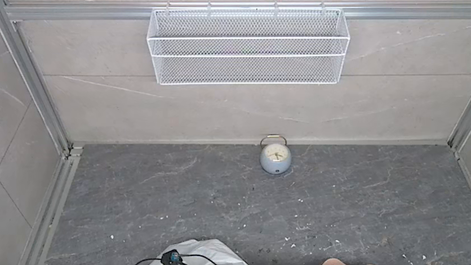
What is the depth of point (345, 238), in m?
1.02
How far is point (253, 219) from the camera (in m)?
1.06
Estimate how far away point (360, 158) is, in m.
1.20
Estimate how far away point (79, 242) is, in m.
1.02
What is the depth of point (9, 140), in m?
1.00
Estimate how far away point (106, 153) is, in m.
1.22
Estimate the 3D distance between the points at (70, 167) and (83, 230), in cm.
25.4
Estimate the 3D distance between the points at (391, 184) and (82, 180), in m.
0.86
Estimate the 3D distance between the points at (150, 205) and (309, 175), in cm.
44.5
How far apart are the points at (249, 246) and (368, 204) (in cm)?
34.1
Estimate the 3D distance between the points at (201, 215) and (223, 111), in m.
0.31
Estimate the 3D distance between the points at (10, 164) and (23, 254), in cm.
23.6
